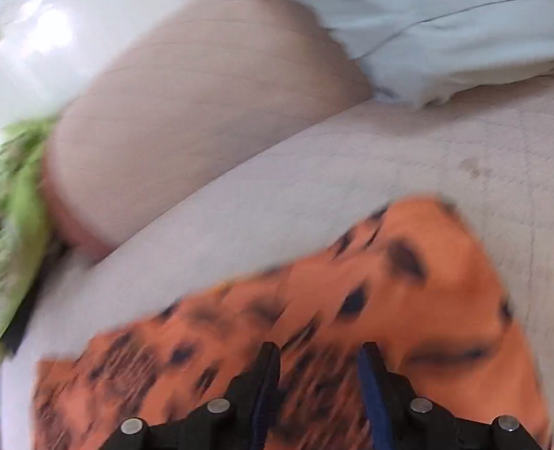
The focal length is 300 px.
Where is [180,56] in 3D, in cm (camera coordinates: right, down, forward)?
(-12.0, -20.4, 30.0)

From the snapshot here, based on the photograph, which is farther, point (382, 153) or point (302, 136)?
point (302, 136)

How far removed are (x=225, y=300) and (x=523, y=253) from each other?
19.1cm

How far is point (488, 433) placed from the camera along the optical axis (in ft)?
0.155

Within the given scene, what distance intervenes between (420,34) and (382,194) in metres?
0.124

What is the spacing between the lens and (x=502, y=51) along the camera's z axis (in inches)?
5.62

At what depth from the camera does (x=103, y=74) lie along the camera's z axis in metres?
0.320

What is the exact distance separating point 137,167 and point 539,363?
1.432 feet

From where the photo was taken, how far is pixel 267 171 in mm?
303

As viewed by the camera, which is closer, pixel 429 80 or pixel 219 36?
pixel 429 80

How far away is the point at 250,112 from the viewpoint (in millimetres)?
328

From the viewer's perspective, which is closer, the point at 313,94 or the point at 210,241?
the point at 210,241

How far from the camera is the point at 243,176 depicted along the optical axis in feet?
1.058

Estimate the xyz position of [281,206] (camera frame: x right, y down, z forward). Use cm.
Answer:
(0.4, -1.6, 25.5)

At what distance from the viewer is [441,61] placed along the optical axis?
156mm

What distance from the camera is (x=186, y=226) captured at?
0.319 metres

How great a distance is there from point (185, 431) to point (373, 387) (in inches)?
2.28
